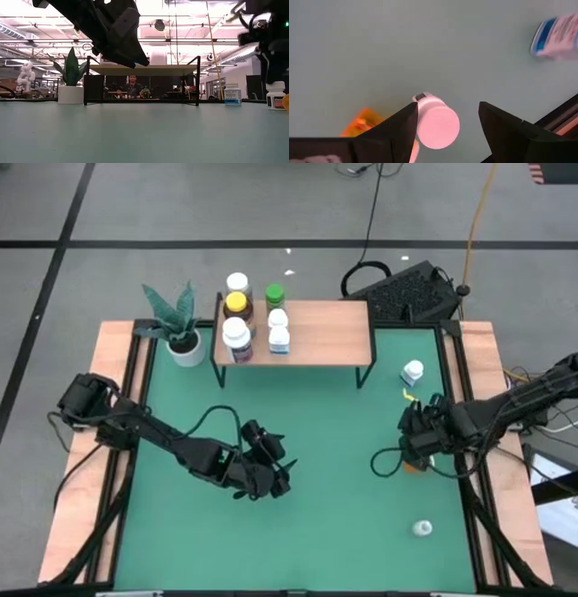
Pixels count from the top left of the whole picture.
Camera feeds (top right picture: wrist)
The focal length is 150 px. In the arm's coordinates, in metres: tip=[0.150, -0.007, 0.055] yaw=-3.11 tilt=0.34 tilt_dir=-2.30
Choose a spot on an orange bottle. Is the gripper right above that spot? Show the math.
Orange bottle: pixel (361, 122)
Spot straight below the gripper: (445, 103)
Gap right in the image ≈ -0.076 m
Gap up in the image ≈ -0.032 m
Image right, in the arm's axes = (cos(yaw), sin(yaw)) = (cos(-3.11), sin(-3.11)) = (-1.000, -0.032)
Image up, in the arm's axes = (-sin(yaw), cos(yaw)) = (0.032, -1.000)
Move = gap right × image right + gap up × image up = -0.076 × (-1.000, -0.032) + (-0.032) × (0.032, -1.000) = (0.075, 0.034) m
New position = tip + move = (0.150, -0.007) + (0.075, 0.034) = (0.225, 0.027) m
Distance to move = √(0.075² + 0.034²) = 0.082 m
Lined up (within 0.02 m)? 0.082 ≥ 0.02, so no
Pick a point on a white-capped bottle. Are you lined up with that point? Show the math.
White-capped bottle: pixel (437, 124)
Spot straight below the gripper: (445, 103)
Gap right in the image ≈ -0.007 m
Gap up in the image ≈ -0.016 m
Image right, in the arm's axes = (cos(yaw), sin(yaw)) = (cos(-3.11), sin(-3.11)) = (-1.000, -0.032)
Image up, in the arm's axes = (-sin(yaw), cos(yaw)) = (0.032, -1.000)
Move = gap right × image right + gap up × image up = -0.007 × (-1.000, -0.032) + (-0.016) × (0.032, -1.000) = (0.006, 0.016) m
New position = tip + move = (0.150, -0.007) + (0.006, 0.016) = (0.156, 0.009) m
Distance to move = √(0.006² + 0.016²) = 0.017 m
Lined up (within 0.02 m)? 0.017 < 0.02, so yes
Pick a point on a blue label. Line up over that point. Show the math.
Blue label: pixel (555, 33)
Spot straight below the gripper: (445, 103)
Gap right in the image ≈ 0.153 m
Gap up in the image ≈ 0.069 m
Image right, in the arm's axes = (cos(yaw), sin(yaw)) = (cos(-3.11), sin(-3.11)) = (-1.000, -0.032)
Image up, in the arm's axes = (-sin(yaw), cos(yaw)) = (0.032, -1.000)
Move = gap right × image right + gap up × image up = 0.153 × (-1.000, -0.032) + 0.069 × (0.032, -1.000) = (-0.151, -0.074) m
New position = tip + move = (0.150, -0.007) + (-0.151, -0.074) = (-0.001, -0.081) m
Distance to move = √((-0.151)² + (-0.074)²) = 0.168 m
Lined up to begin with (within 0.02 m)? 0.168 ≥ 0.02, so no
